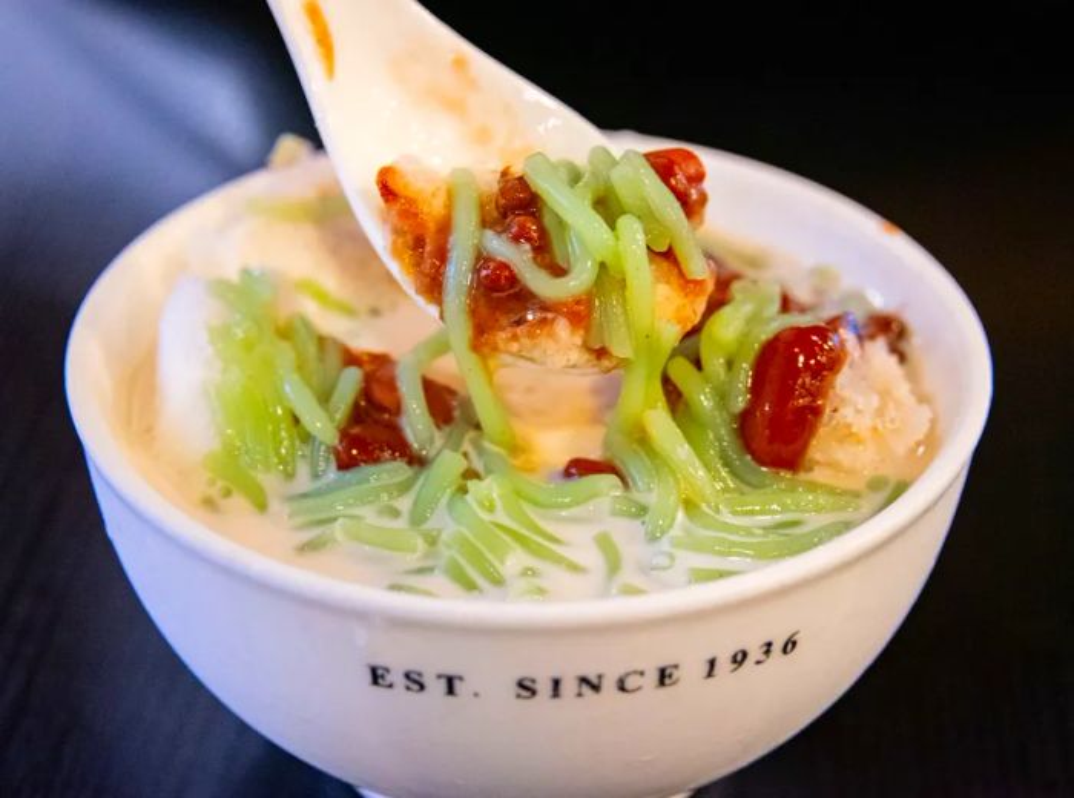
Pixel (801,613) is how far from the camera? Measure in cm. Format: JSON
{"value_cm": 28.0}
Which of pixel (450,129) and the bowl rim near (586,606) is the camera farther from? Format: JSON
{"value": "pixel (450,129)"}
